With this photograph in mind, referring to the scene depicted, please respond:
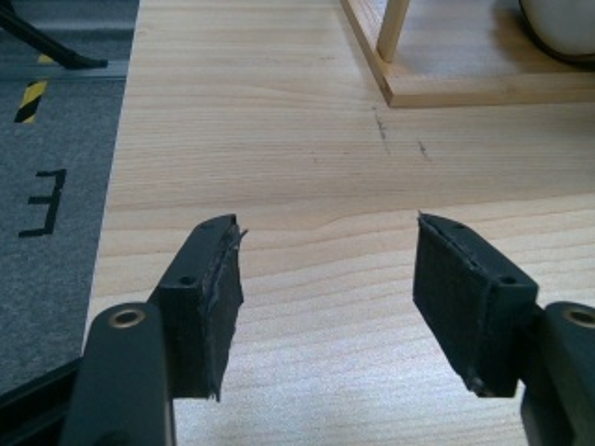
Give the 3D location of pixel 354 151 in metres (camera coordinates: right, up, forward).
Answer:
(0.031, 0.039, 0.222)

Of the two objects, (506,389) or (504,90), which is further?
(504,90)

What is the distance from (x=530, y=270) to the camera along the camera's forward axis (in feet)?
0.611

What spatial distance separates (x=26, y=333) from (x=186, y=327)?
82.5 centimetres

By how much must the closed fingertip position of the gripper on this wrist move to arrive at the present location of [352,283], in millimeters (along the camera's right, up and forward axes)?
(16, -19, 60)

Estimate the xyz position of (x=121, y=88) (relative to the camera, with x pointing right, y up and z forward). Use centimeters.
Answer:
(-50.6, 38.8, 113.7)

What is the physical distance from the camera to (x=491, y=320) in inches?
2.88

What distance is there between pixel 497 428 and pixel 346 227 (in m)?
0.097

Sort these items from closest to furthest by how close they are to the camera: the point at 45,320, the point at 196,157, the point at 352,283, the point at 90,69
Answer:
the point at 352,283 → the point at 196,157 → the point at 45,320 → the point at 90,69

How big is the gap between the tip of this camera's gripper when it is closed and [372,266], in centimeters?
7.3

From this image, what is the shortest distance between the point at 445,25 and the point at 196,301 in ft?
1.037

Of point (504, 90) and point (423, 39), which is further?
point (423, 39)

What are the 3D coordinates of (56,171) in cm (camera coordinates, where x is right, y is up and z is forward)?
(-57.9, 12.3, 94.3)

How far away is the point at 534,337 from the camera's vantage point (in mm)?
71

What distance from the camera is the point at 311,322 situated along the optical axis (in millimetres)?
161

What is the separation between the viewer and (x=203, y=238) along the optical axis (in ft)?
0.293

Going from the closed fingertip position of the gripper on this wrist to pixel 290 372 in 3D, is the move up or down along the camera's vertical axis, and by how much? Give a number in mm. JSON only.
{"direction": "down", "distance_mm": 49}

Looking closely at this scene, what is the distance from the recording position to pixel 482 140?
238 mm

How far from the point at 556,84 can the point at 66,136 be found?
1.078 m

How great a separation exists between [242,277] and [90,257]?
0.771m

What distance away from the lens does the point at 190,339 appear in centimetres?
7.3

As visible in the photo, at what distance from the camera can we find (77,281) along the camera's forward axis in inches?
30.99

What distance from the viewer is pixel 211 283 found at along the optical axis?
0.257ft

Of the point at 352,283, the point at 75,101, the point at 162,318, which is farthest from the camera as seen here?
the point at 75,101

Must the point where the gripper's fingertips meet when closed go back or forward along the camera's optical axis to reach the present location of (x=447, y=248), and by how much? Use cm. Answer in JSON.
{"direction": "back", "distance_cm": 2.5}
